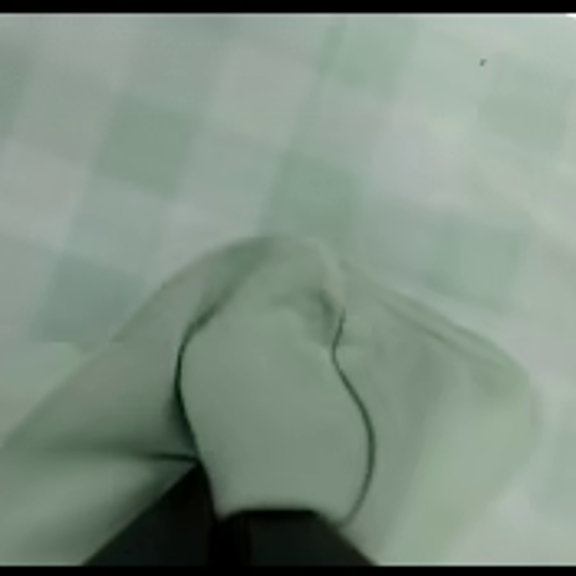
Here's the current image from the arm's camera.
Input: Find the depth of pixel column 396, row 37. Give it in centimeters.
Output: 37.3cm
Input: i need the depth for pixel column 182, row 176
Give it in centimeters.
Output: 34.7cm
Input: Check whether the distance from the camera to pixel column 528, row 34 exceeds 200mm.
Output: Yes
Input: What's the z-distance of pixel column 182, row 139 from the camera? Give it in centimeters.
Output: 34.9cm
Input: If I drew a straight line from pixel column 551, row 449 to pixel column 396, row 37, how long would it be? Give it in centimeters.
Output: 20.7cm
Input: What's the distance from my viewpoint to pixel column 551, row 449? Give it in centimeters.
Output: 36.1cm
